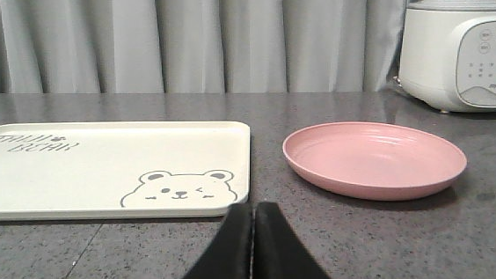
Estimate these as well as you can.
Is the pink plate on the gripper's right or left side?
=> Right.
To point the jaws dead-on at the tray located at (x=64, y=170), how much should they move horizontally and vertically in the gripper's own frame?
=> 21.6 centimeters left, 15.9 centimeters down.
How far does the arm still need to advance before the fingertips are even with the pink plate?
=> 35.8 centimeters.
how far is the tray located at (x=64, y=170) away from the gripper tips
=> 44.5 centimeters.
